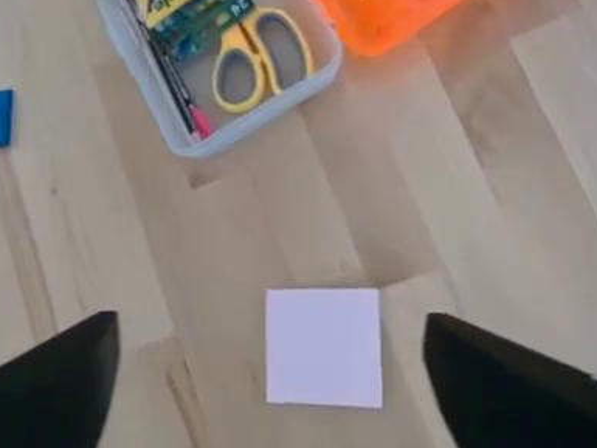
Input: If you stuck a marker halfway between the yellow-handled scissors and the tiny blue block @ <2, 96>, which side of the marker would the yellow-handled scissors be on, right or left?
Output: right
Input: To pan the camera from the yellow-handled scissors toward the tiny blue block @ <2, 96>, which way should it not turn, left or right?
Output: right
